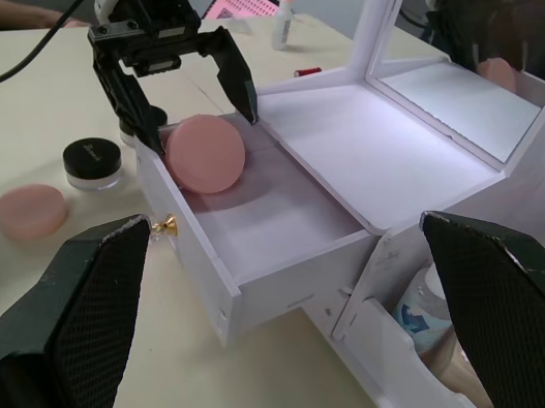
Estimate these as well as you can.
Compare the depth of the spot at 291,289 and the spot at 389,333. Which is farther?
The spot at 389,333.
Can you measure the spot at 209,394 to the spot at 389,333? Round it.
Approx. 12 cm.
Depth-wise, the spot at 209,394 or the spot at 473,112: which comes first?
The spot at 209,394.
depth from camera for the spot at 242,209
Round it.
Approx. 28 cm.
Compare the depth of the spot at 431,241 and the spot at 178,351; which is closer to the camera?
The spot at 431,241.
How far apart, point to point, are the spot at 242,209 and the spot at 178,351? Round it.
Approx. 11 cm.
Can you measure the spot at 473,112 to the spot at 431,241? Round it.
Approx. 30 cm.
